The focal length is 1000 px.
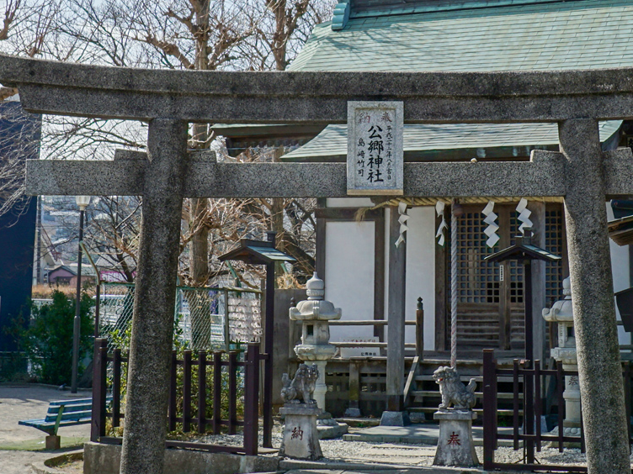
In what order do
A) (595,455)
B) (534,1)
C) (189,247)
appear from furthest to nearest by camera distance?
(189,247) > (534,1) > (595,455)

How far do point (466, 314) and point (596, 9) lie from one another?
6.71 m

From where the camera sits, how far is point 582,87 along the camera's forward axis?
6.00 m

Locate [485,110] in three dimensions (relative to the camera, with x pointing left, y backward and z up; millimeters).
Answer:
(-1049, -6132, 787)

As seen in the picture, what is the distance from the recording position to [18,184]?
29681mm

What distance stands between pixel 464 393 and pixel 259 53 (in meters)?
15.5

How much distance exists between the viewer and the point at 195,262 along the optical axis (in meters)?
21.3

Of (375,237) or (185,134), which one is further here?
(375,237)

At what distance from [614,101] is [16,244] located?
3049cm

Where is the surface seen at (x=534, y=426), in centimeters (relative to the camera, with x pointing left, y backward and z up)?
(-234, -1074, -203)

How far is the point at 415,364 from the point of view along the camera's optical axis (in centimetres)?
1591

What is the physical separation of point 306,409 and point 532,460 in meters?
2.62

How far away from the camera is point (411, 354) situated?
55.0ft

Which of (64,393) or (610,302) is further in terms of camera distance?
(64,393)

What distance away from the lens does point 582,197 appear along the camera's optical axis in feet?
19.6

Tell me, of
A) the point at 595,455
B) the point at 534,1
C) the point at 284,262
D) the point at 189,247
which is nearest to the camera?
the point at 595,455

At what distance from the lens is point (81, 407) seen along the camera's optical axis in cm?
1806

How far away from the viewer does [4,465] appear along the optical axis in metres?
14.2

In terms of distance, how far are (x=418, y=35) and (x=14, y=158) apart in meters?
12.7

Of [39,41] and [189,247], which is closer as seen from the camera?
[39,41]

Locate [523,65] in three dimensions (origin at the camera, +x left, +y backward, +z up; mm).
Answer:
(-3695, -17569, 3060)

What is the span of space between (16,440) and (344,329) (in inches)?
229

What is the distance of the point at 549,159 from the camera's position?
6.03 meters
